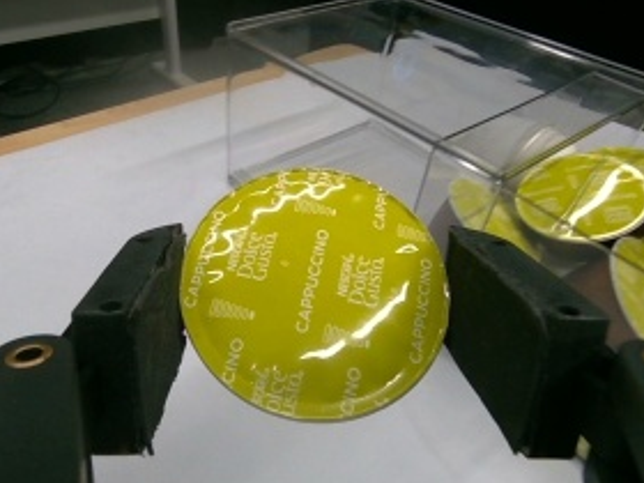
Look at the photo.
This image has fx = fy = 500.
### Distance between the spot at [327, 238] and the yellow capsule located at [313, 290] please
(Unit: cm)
1.1

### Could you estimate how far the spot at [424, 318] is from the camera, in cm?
9.5

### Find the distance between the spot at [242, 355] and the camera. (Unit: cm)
8.9

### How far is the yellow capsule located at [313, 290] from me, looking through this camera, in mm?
92

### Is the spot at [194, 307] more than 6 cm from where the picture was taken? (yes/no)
Yes.

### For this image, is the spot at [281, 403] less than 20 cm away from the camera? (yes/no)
Yes.

